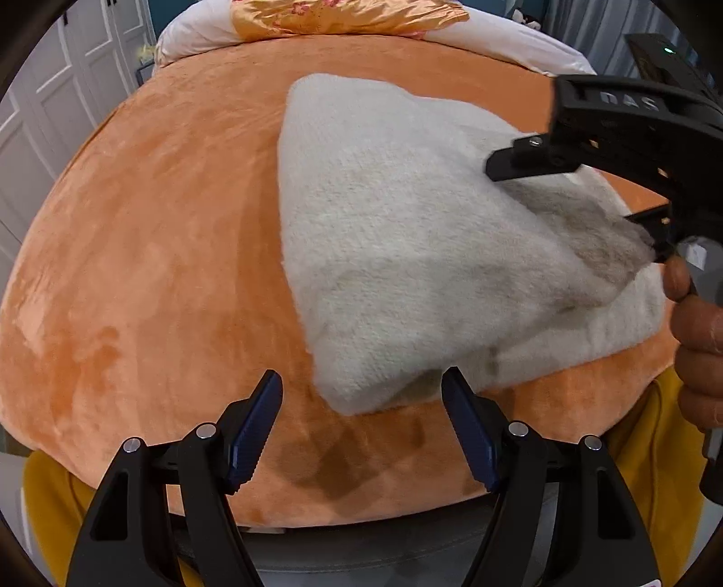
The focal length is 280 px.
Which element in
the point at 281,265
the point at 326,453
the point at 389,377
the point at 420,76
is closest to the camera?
the point at 389,377

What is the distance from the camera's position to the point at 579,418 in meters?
0.14

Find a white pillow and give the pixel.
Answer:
[198, 32]

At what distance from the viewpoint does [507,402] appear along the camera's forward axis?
0.478 ft

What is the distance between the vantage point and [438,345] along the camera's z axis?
0.357 ft

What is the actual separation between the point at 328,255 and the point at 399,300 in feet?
0.11

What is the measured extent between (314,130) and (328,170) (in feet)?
0.15

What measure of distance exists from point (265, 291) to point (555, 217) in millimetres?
178

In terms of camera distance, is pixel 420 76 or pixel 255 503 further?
pixel 420 76

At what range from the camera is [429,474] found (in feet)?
0.42

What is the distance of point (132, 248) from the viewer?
18.0 centimetres

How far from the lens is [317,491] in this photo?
0.12m

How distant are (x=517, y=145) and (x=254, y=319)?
0.553ft

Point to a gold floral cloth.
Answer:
[343, 14]

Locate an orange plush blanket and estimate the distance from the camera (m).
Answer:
(158, 235), 0.185 m

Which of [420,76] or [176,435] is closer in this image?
[176,435]

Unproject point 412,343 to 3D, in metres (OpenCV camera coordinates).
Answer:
(0.019, 0.016, 0.106)

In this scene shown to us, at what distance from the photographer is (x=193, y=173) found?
219 mm

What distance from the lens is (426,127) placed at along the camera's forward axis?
142mm

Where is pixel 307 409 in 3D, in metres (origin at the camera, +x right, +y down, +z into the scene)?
(-0.029, 0.058, 0.141)
